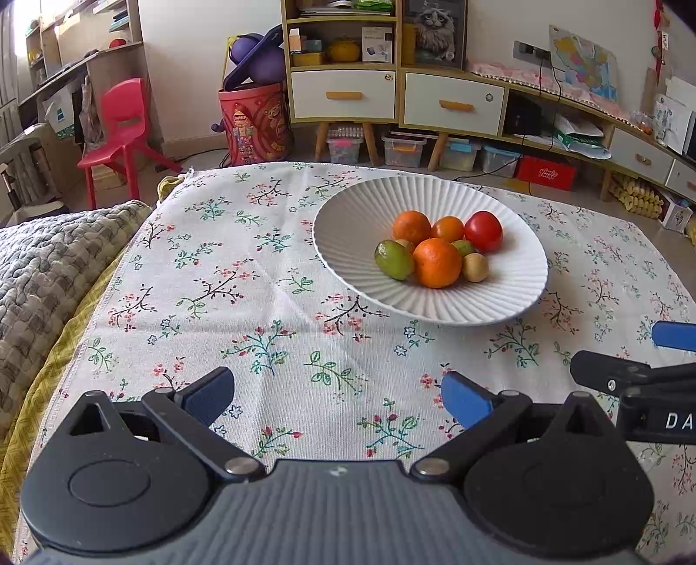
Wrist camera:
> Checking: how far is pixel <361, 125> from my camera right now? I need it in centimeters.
108.8 cm.
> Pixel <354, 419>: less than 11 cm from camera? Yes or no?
No.
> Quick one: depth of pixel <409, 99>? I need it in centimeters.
95.6 cm.
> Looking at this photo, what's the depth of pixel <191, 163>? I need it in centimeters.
130.5 cm.
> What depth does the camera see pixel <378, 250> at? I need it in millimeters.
256 mm.
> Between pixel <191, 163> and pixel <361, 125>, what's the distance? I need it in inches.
31.4 in.
